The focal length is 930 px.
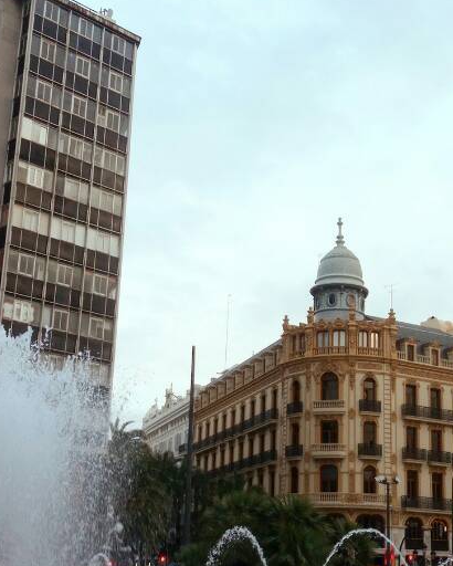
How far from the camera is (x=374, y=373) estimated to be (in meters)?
55.4

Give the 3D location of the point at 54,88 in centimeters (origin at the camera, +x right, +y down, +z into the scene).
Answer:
(-938, -1065, 5277)

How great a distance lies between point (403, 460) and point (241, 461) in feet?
42.3

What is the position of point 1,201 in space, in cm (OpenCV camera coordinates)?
(-1162, -419, 4989)

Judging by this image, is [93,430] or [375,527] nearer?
[93,430]

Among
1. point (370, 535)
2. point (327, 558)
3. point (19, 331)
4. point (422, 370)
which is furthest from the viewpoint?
point (422, 370)

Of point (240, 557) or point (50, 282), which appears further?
point (50, 282)

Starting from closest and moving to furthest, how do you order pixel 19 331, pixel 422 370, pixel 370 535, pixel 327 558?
pixel 327 558 < pixel 370 535 < pixel 19 331 < pixel 422 370

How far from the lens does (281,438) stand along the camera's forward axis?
57043 mm

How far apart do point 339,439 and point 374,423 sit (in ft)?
7.57

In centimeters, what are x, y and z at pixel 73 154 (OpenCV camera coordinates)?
(-839, -709, 5280)

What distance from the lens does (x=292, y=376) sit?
57157mm

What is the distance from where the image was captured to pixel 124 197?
178ft

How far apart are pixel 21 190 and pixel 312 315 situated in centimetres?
2005

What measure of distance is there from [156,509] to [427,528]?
1631 cm

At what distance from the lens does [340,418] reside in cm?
5438

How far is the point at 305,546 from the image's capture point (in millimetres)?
27941

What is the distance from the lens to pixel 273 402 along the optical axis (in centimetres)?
5955

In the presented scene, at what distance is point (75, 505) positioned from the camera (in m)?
29.7

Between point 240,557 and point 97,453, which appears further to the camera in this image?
point 97,453

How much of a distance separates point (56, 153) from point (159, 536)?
21717 mm

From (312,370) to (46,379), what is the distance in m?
37.1

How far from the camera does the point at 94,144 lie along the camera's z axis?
5370 cm
